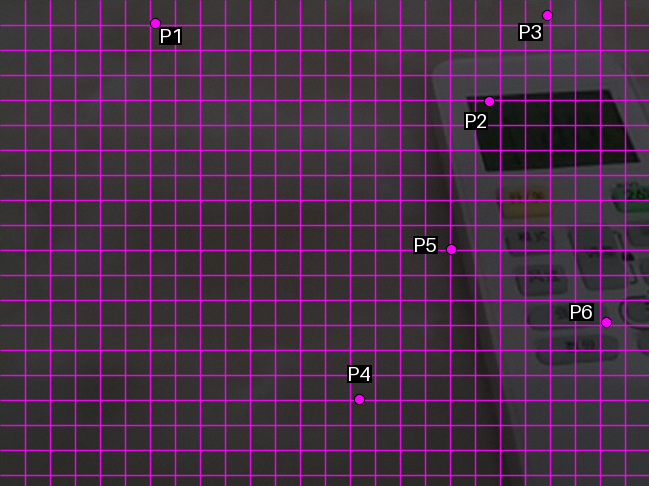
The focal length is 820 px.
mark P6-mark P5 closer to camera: mark P6
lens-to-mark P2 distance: 20.8 cm
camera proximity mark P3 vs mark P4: mark P4
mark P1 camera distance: 25.8 cm
